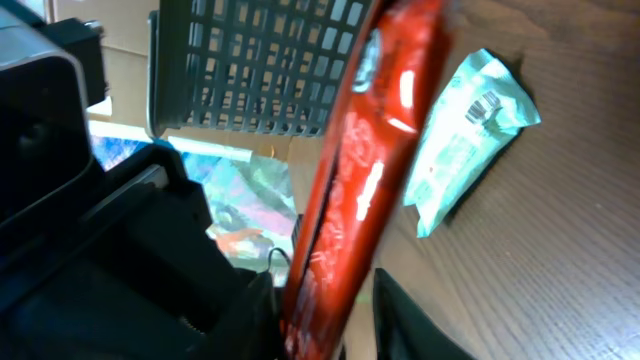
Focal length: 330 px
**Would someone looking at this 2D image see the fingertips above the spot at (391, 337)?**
yes

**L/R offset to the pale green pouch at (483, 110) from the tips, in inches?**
right 4.3 inches

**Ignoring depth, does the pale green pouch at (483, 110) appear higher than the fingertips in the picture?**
yes

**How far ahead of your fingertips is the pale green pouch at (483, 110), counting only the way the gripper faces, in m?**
approx. 0.141 meters

